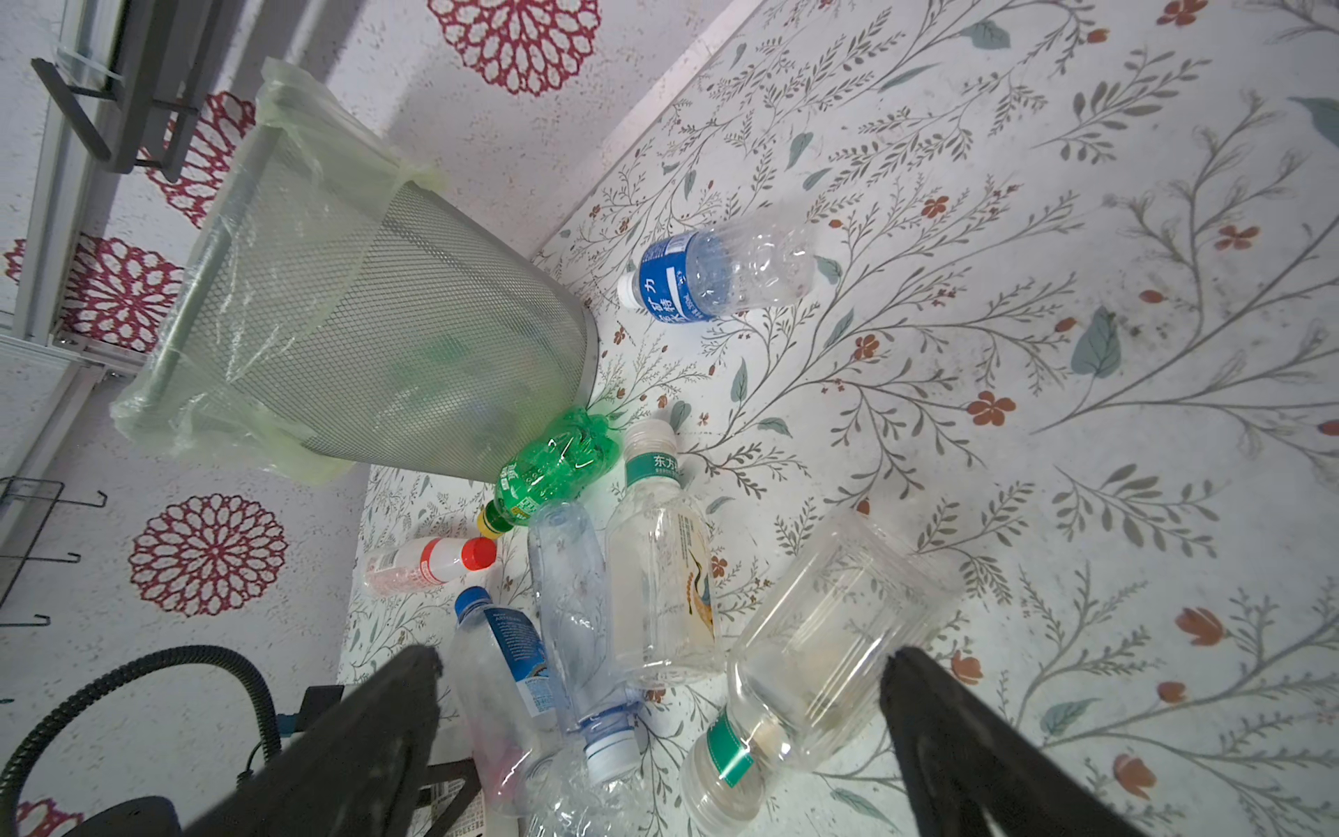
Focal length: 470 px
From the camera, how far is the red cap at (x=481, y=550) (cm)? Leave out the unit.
48.6
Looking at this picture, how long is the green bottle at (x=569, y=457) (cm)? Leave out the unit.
16.2
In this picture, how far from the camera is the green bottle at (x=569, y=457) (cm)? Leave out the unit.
39.3
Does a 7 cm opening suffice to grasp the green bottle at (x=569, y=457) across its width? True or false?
True
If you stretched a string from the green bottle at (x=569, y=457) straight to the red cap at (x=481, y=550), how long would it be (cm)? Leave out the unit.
17.5
